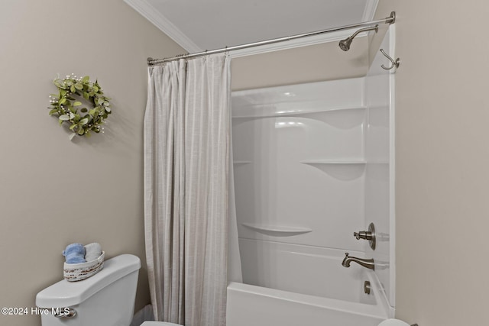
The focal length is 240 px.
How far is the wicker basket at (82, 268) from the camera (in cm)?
112.8
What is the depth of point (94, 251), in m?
1.220
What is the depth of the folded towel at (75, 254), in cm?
115.6
